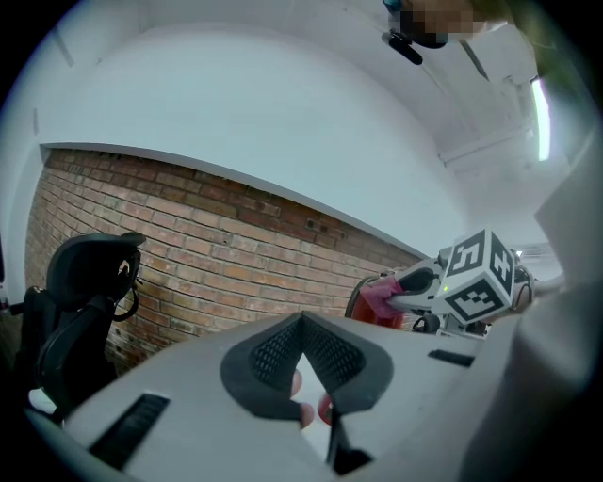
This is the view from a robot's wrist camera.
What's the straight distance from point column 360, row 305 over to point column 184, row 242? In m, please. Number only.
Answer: 0.654
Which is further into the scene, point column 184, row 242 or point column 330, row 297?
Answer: point column 330, row 297
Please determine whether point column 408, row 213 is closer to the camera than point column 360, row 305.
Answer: nope
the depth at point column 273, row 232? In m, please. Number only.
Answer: 0.615
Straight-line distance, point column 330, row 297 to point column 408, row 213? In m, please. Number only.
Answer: 0.700
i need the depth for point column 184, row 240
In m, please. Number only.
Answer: 0.481
